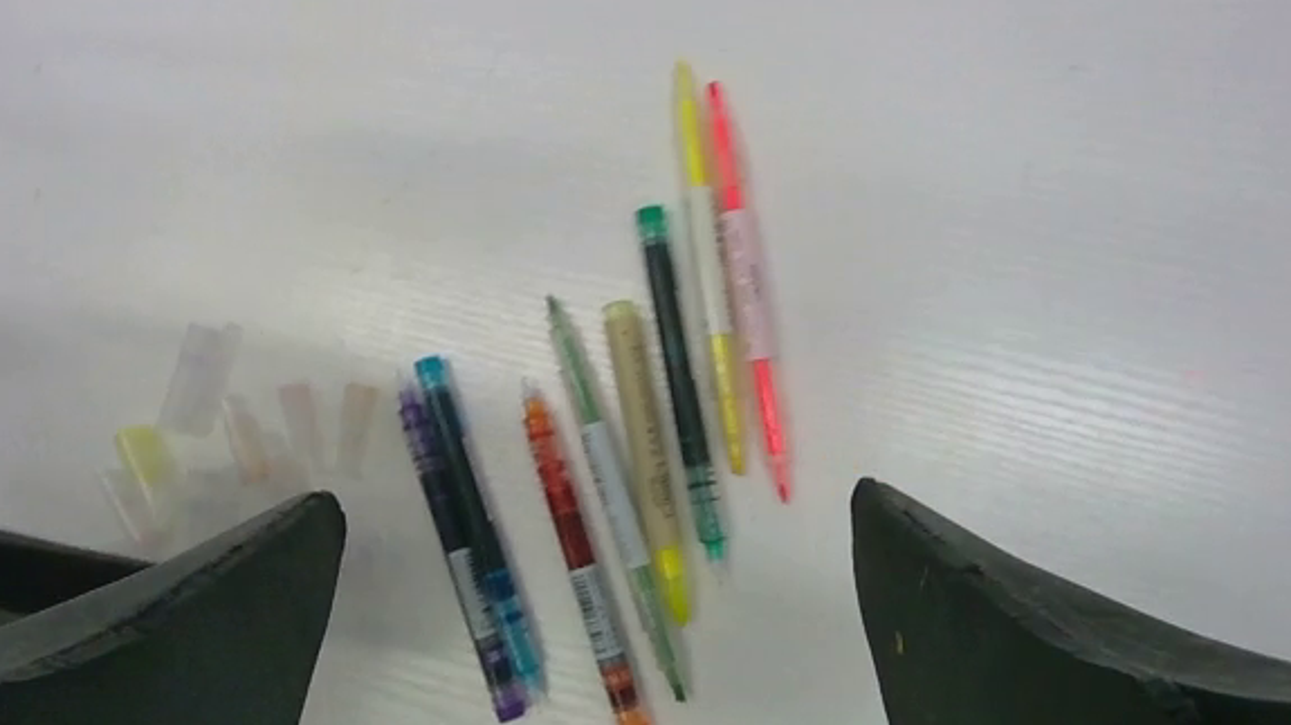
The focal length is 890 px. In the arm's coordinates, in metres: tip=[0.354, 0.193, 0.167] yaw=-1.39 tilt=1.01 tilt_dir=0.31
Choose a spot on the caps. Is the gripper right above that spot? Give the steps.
Caps: at (241, 434)
Where the gripper would land: (691, 506)
Error right in the image ≈ -0.161 m
Error up in the image ≈ 0.026 m
Image right, in the arm's axes = (cos(yaw), sin(yaw)) = (cos(-1.39), sin(-1.39)) = (0.180, -0.984)
Image up, in the arm's axes = (-sin(yaw), cos(yaw)) = (0.984, 0.180)
Move = error right × image right + error up × image up = -0.161 × (0.180, -0.984) + 0.026 × (0.984, 0.180) = (-0.003, 0.163) m
New position = tip + move = (0.354, 0.193) + (-0.003, 0.163) = (0.351, 0.356) m
Distance to move = √((-0.003)² + 0.163²) = 0.163 m
Lined up (within 0.02 m)? 0.163 ≥ 0.02, so no
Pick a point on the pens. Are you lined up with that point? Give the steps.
Pens: at (578, 548)
Where the gripper would land: (691, 506)
Error right in the image ≈ -0.036 m
Error up in the image ≈ -0.013 m
Image right, in the arm's axes = (cos(yaw), sin(yaw)) = (cos(-1.39), sin(-1.39)) = (0.180, -0.984)
Image up, in the arm's axes = (-sin(yaw), cos(yaw)) = (0.984, 0.180)
Move = error right × image right + error up × image up = -0.036 × (0.180, -0.984) + (-0.013) × (0.984, 0.180) = (-0.019, 0.033) m
New position = tip + move = (0.354, 0.193) + (-0.019, 0.033) = (0.335, 0.226) m
Distance to move = √((-0.019)² + 0.033²) = 0.038 m
Lined up (within 0.02 m)? 0.038 ≥ 0.02, so no
